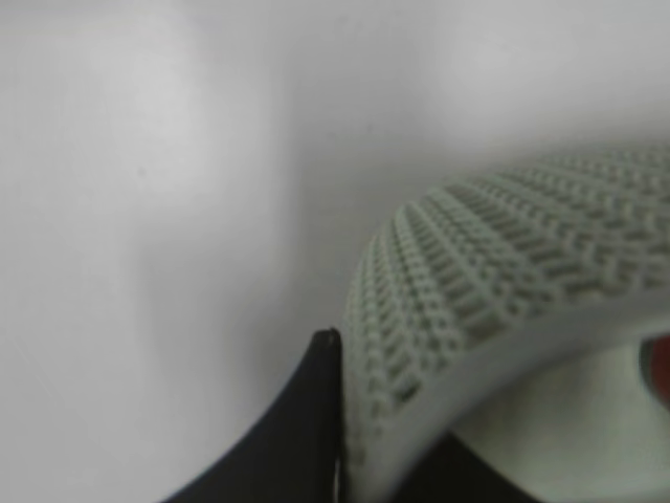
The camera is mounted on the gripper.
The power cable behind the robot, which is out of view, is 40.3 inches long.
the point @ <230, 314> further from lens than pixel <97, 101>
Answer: Yes.
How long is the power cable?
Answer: 40.3 inches
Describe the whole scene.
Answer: A pale object with a woven-looking texture and a smooth rim curves in from the right, close to the camera. Dark, pointed shapes sit at the bottom, and a bit of red shows at the right edge. Behind them is a blurry, light grey surface with soft shadows and a few small dark specks.
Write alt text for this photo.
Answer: Close-up of a pale, textured, curved object with a smooth rim against a blurry light grey surface.
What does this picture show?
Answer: It shows a close view of a pale, rounded object with a woven-looking pattern, with dark shapes below it and a plain, light grey surface behind.
